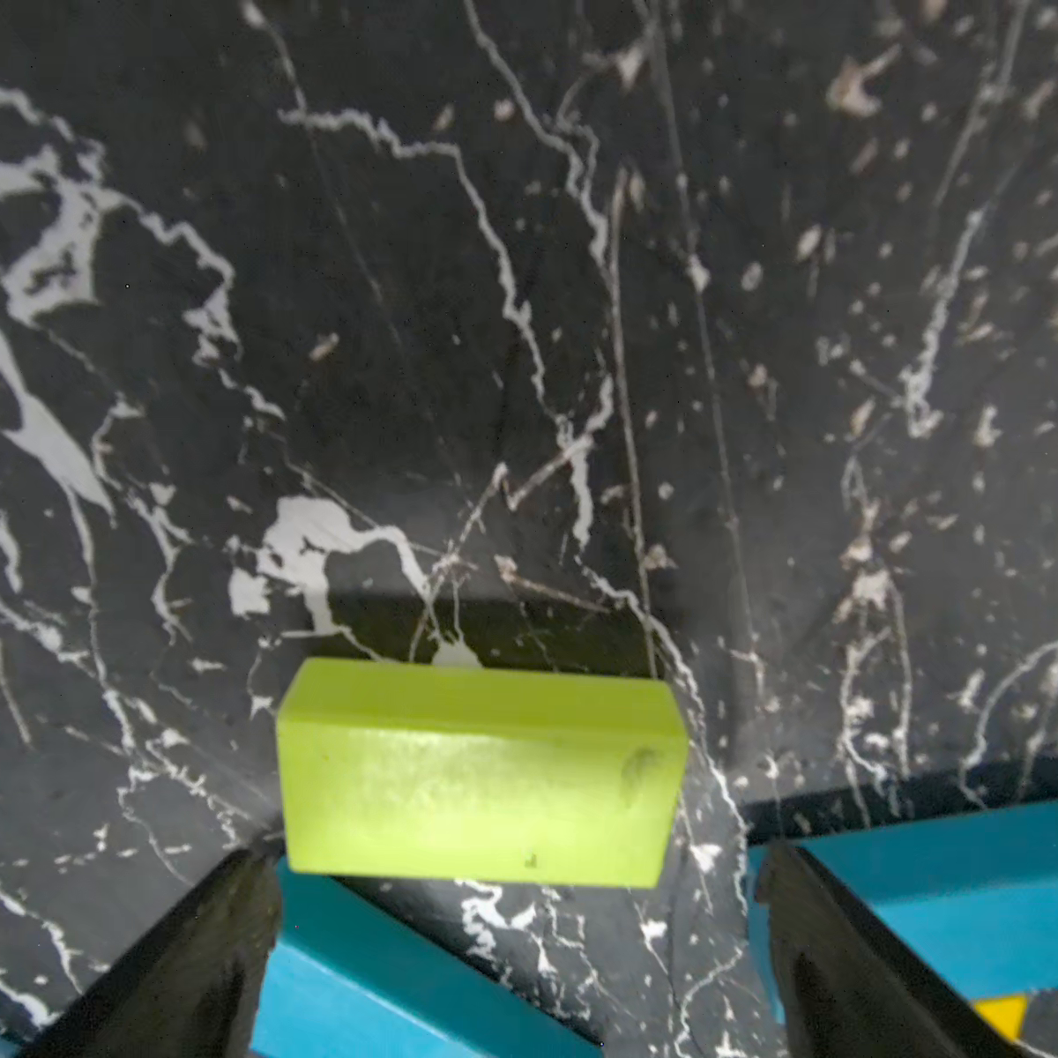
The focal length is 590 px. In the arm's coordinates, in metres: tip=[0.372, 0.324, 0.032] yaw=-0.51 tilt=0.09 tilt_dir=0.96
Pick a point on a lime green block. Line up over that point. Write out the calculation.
Lime green block: pixel (479, 778)
Going straight down, the gripper lands at: (526, 868)
Error right in the image: about -0.007 m
Error up in the image: about 0.019 m
Image right, in the arm's axes = (cos(yaw), sin(yaw)) = (cos(-0.51), sin(-0.51)) = (0.873, -0.488)
Image up, in the arm's axes = (-sin(yaw), cos(yaw)) = (0.488, 0.873)
Move = error right * image right + error up * image up = -0.007 * (0.873, -0.488) + 0.019 * (0.488, 0.873) = (0.003, 0.020) m
Goal = tip + move = (0.372, 0.324) + (0.003, 0.020) = (0.375, 0.344) m
Distance to move = sqrt(0.003^2 + 0.020^2) = 0.02022 m
Lined up to begin with (within 0.02 m)? 0.02022 >= 0.02, so no
